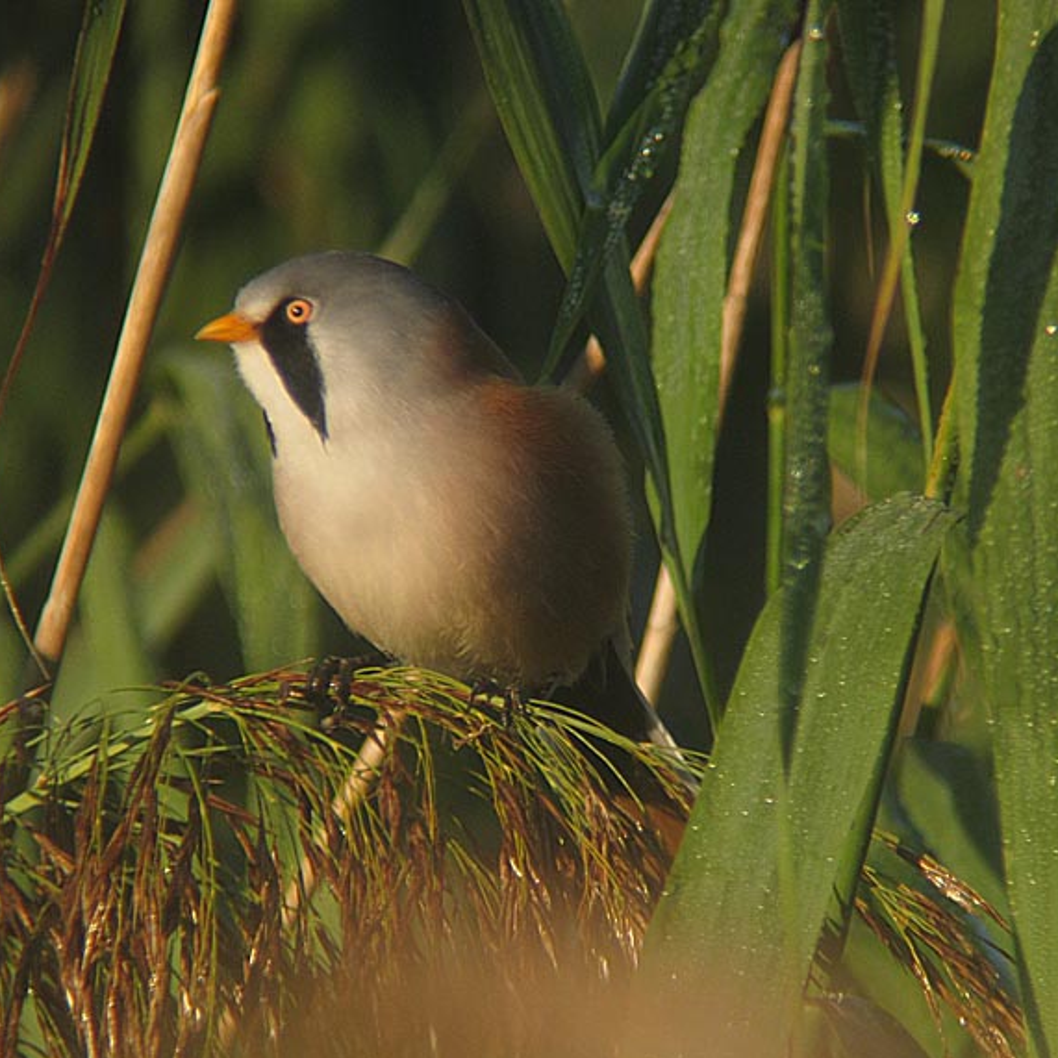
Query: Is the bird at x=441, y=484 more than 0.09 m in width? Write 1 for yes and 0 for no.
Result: 0
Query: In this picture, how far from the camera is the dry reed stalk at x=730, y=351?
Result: 0.400 m or so.
